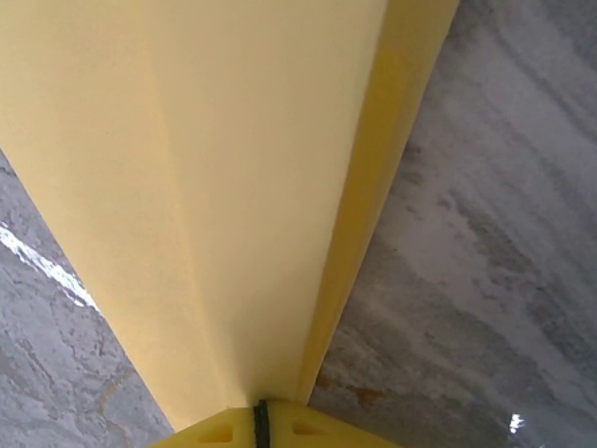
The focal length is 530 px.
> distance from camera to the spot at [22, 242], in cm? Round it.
~10 cm
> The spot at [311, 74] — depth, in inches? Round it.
~3 in
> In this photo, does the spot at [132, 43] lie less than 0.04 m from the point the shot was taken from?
no
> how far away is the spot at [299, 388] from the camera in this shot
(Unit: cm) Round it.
~9 cm
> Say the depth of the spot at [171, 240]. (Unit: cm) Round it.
~9 cm
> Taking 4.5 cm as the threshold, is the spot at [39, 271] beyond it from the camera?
yes
